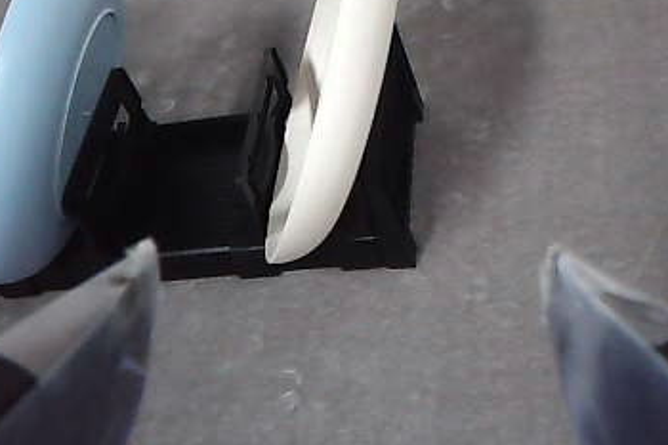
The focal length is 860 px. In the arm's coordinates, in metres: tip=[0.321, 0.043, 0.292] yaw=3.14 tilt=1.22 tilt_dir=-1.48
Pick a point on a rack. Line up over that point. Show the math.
Rack: at (132, 193)
Spot straight below the gripper: below the image
Gap right in the image: about -0.205 m
Gap up in the image: about 0.286 m
Image right, in the arm's axes = (cos(yaw), sin(yaw)) = (cos(3.14), sin(3.14)) = (-1.000, 0.002)
Image up, in the arm's axes = (-sin(yaw), cos(yaw)) = (-0.002, -1.000)
Move = gap right * image right + gap up * image up = -0.205 * (-1.000, 0.002) + 0.286 * (-0.002, -1.000) = (0.204, -0.286) m
Goal = tip + move = (0.321, 0.043) + (0.204, -0.286) = (0.525, -0.243) m
Distance to move = sqrt(0.204^2 + (-0.286)^2) = 0.351 m
Already lined up (within 0.02 m)? 0.351 >= 0.02, so no
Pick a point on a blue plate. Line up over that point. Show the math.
Blue plate: at (44, 100)
Spot straight below the gripper: below the image
Gap right in the image: about -0.179 m
Gap up in the image: about 0.221 m
Image right, in the arm's axes = (cos(yaw), sin(yaw)) = (cos(3.14), sin(3.14)) = (-1.000, 0.002)
Image up, in the arm's axes = (-sin(yaw), cos(yaw)) = (-0.002, -1.000)
Move = gap right * image right + gap up * image up = -0.179 * (-1.000, 0.002) + 0.221 * (-0.002, -1.000) = (0.179, -0.221) m
Goal = tip + move = (0.321, 0.043) + (0.179, -0.221) = (0.500, -0.178) m
Distance to move = sqrt(0.179^2 + (-0.221)^2) = 0.284 m
Already lined up (within 0.02 m)? 0.284 >= 0.02, so no
